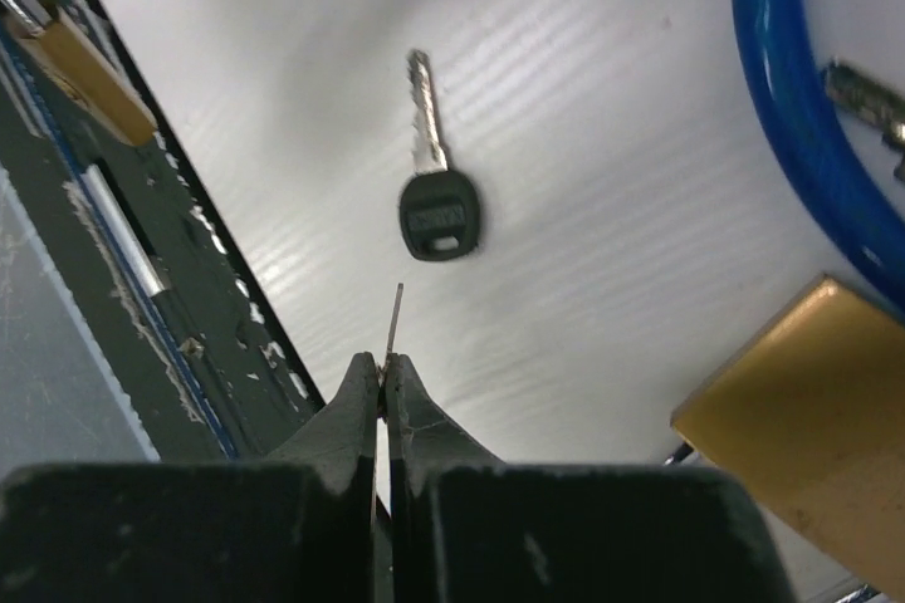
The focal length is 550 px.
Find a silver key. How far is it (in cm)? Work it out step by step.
Position in the image: (427, 153)
Endpoints: (417, 50), (432, 171)
Size in pixels = sqrt((432 - 417)^2 + (171 - 50)^2) = 122 px
Actual size: about 3.6 cm
Depth = focal length * actual size / size in pixels = 550 * 3.6 / 122 = 16.2 cm
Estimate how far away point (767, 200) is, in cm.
12.8
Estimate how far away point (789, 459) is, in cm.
12.5
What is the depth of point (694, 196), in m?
0.136
